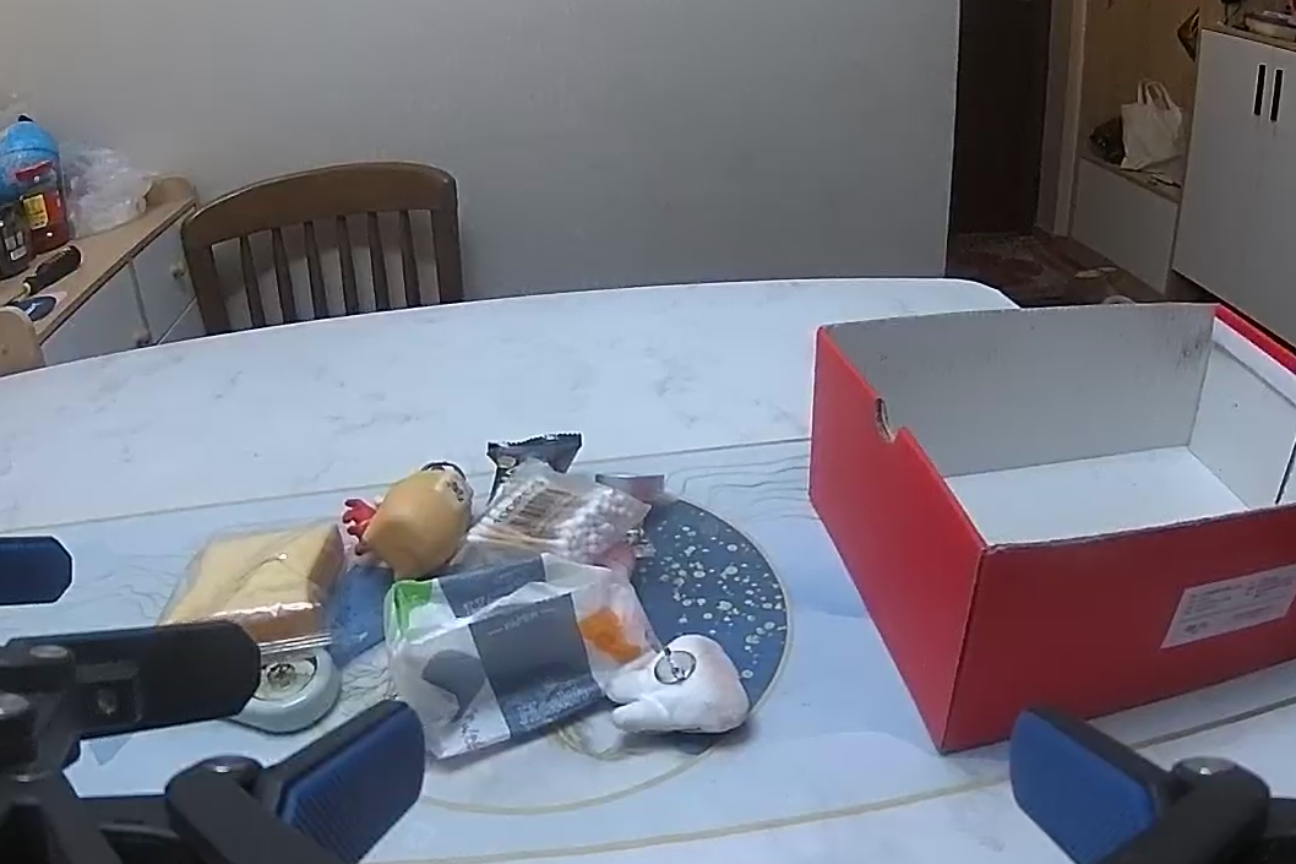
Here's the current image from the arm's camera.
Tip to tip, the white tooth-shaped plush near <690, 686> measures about 5.6 cm.
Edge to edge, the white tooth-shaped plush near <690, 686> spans 3.8 cm.
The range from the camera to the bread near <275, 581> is 40.8 cm.
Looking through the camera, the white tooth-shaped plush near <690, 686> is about 38.0 cm away.
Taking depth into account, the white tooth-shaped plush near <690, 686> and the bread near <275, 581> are 21.1 cm apart.
